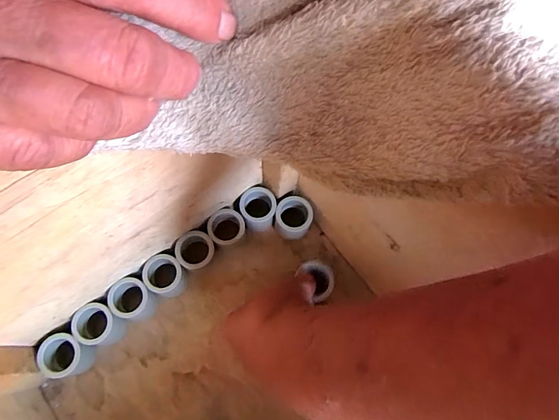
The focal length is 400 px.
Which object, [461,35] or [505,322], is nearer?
[505,322]

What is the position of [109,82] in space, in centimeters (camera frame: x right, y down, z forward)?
(-4.9, -3.7, 11.2)

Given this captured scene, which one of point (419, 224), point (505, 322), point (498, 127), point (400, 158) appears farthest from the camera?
point (419, 224)

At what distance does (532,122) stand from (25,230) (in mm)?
205

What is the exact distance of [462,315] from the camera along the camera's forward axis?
0.350 ft

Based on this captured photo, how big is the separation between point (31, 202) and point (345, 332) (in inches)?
5.57

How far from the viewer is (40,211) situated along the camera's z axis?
17.6cm

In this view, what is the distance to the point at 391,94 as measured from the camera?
14.7 cm

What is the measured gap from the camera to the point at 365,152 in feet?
0.53

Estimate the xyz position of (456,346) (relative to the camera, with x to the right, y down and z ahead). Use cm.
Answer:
(4.5, 3.5, 10.3)

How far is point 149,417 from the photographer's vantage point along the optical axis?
0.32 metres

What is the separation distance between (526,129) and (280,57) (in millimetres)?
87

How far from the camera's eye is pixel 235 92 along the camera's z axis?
0.553 ft

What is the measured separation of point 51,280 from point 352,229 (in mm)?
211

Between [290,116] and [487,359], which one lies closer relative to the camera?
[487,359]

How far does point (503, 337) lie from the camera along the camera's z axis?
0.09 meters

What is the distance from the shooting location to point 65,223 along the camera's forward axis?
19.6 centimetres

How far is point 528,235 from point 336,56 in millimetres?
102

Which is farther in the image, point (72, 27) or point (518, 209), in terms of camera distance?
point (518, 209)

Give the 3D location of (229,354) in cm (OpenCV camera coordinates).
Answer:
(-4.3, 12.1, 33.0)

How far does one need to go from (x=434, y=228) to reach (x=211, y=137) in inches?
4.96

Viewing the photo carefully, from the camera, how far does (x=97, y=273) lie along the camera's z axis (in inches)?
10.83

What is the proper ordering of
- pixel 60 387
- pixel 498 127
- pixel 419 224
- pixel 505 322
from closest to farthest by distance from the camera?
pixel 505 322 < pixel 498 127 < pixel 419 224 < pixel 60 387
